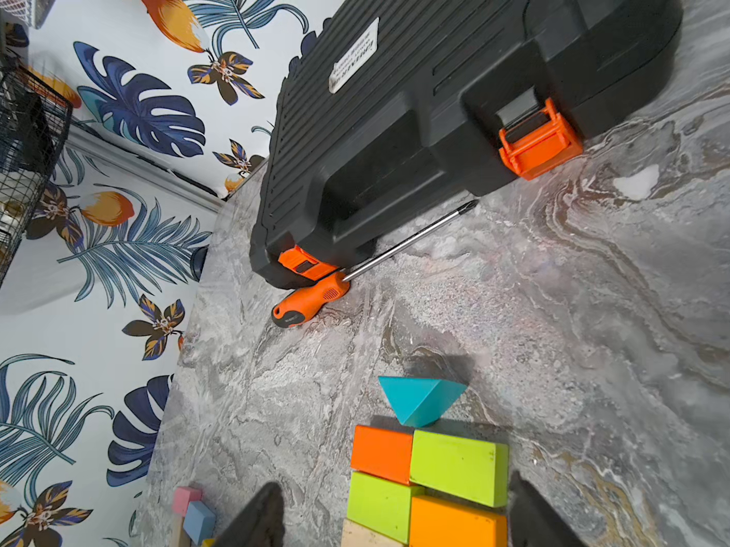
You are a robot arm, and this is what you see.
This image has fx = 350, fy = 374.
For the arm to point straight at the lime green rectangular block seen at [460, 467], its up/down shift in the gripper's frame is 3.2 in down.
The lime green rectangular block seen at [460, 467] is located 4.7 in from the end effector's fingertips.
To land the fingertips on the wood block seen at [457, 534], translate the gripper 1.3 in to the right, 4.2 in down and 2.3 in forward.
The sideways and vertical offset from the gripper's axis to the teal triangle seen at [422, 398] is 0.5 in to the right and 2.3 in down.
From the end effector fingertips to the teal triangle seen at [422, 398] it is 4.8 in.
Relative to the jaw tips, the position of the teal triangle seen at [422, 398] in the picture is higher.
